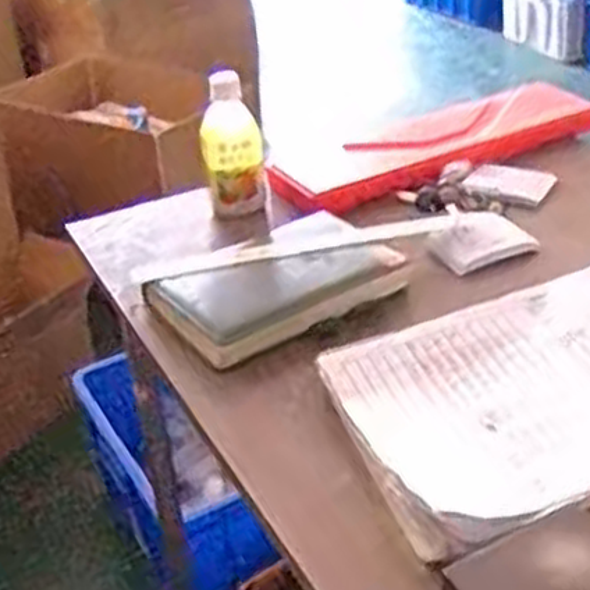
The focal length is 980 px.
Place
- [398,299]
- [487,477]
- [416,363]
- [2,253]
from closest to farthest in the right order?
[487,477], [416,363], [398,299], [2,253]

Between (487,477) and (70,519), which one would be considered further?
(70,519)

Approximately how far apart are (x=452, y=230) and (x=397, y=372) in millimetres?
230

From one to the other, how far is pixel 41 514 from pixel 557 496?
3.514 feet

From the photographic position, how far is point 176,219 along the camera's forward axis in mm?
1043

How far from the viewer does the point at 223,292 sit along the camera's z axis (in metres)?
0.87

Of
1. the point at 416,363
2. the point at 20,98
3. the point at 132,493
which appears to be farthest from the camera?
the point at 20,98

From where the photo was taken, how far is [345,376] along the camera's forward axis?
0.73 m

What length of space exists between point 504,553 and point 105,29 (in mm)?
2240

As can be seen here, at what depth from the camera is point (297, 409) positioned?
75.3 centimetres

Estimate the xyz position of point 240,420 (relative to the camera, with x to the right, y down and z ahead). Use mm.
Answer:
(-42, 97, 773)

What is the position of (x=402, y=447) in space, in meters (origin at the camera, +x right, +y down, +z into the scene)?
(0.074, 0.102, 0.668)

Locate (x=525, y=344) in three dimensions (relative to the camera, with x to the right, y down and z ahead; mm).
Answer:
(179, 38, 755)

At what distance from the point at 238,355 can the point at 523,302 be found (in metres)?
0.24

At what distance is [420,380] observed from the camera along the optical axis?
2.406ft

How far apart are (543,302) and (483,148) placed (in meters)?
0.35

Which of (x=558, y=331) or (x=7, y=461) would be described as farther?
(x=7, y=461)

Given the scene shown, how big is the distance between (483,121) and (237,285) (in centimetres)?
44.8

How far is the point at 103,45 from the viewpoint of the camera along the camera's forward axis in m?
2.62

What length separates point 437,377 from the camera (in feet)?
2.42

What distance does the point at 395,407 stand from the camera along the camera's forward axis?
708 millimetres

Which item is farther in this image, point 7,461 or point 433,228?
point 7,461

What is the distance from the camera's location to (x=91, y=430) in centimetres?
150.8
